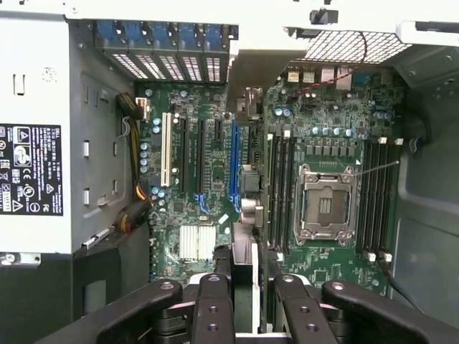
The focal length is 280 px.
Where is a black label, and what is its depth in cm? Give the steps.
Position in the image: (31, 148)
Edge pixels: (31, 125), (31, 214)
Size in the image = 214 - 125 = 89 px
Real size ≈ 6.3 cm
Distance from the camera = focal length * real size / size in the image = 280 * 6.3 / 89 = 19.8 cm
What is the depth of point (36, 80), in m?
0.192
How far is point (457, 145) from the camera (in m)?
0.269
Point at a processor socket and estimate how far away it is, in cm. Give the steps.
Position in the image: (325, 204)
Edge pixels: (324, 239), (325, 172)
Size in the image = sqrt((325 - 324)^2 + (239 - 172)^2) = 67 px
Real size ≈ 8.4 cm
Distance from the camera = focal length * real size / size in the image = 280 * 8.4 / 67 = 35.1 cm
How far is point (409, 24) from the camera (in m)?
0.206
